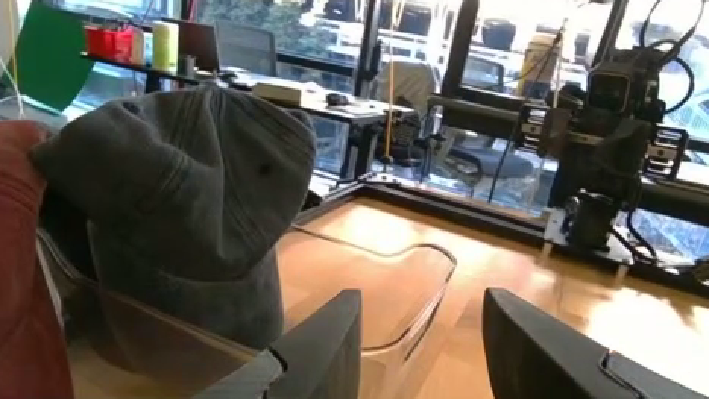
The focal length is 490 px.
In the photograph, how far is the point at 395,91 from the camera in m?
3.211

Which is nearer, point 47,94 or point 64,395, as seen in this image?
point 64,395

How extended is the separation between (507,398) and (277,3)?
389.0cm

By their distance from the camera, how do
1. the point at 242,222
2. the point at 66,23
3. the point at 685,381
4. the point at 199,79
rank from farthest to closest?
1. the point at 66,23
2. the point at 199,79
3. the point at 685,381
4. the point at 242,222

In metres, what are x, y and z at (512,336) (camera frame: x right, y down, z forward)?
(0.028, 0.024, 0.084)

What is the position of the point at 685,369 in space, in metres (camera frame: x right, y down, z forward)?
(0.328, 0.168, 0.457)

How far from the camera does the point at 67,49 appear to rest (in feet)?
11.255

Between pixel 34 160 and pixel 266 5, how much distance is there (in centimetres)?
372.7

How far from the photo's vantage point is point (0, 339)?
22.5 cm

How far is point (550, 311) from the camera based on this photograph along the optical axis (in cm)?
53.4

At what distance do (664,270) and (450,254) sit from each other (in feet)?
1.004

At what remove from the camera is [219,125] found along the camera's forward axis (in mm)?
331

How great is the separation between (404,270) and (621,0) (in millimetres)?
873

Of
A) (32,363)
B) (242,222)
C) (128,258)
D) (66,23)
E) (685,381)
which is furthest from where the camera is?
(66,23)

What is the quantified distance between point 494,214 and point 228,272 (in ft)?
1.870

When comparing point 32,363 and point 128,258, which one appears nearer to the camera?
point 32,363

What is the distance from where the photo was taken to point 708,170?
1.194 meters

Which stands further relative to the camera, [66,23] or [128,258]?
[66,23]

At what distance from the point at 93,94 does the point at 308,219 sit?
12.729ft

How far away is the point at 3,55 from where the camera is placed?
3964 mm

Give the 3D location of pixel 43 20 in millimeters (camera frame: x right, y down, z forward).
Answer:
(-2100, -1206, 3486)

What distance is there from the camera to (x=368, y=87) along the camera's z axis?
137.44 inches

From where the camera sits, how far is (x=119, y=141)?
25.9cm
